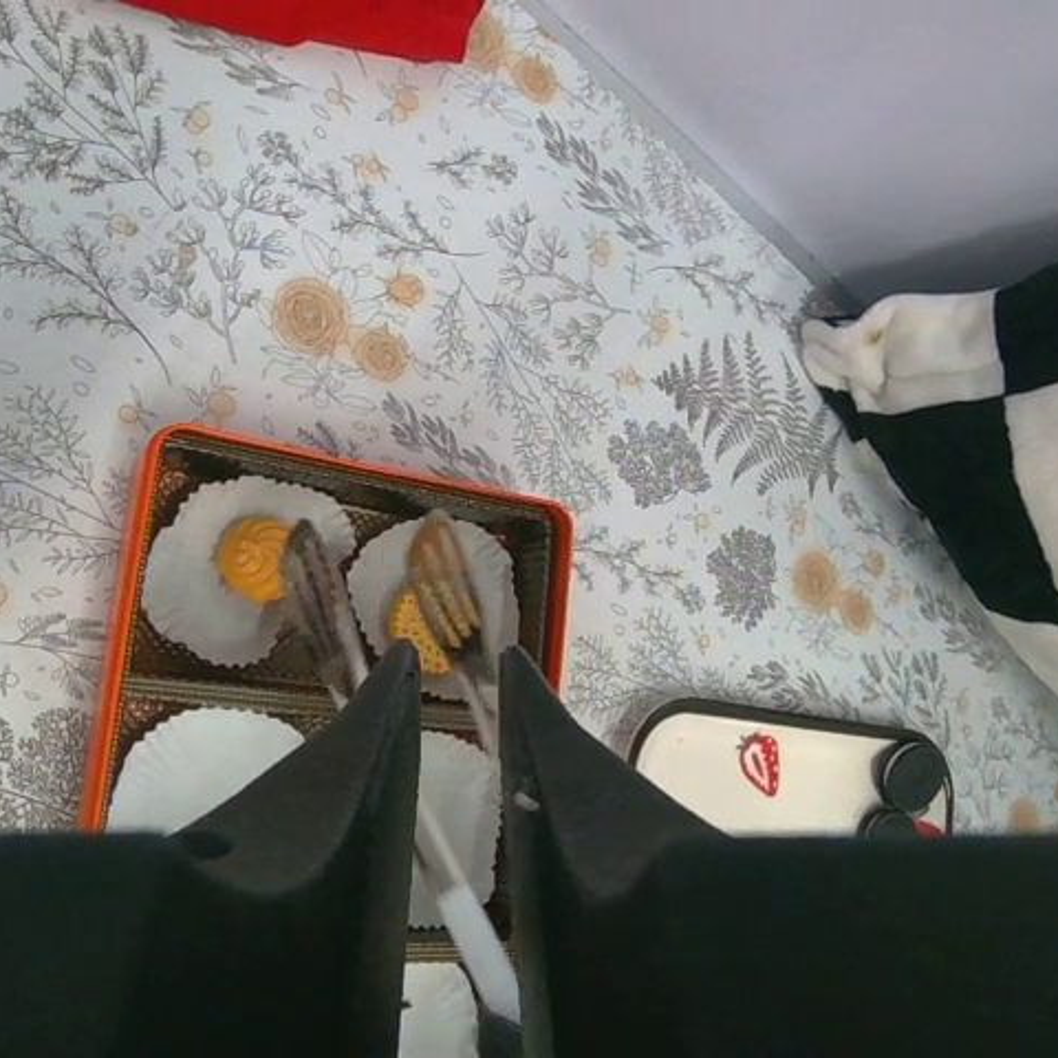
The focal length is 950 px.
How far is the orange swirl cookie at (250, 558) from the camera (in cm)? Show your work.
True span ≈ 3.6 cm
Opposite edges: (246, 597), (255, 518)
Apparent span = √((255 - 246)² + (597 - 518)²) = 80 px
Depth = focal length · true span / apparent span = 950 · 3.6 / 80 = 42.8 cm
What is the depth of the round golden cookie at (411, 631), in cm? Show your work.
True span ≈ 4.1 cm
Opposite edges: (394, 599), (434, 673)
Apparent span = √((434 - 394)² + (673 - 599)²) = 84 px
Depth = focal length · true span / apparent span = 950 · 4.1 / 84 = 46.4 cm
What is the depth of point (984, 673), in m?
0.678
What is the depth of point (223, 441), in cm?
39.9
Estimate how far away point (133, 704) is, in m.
0.406
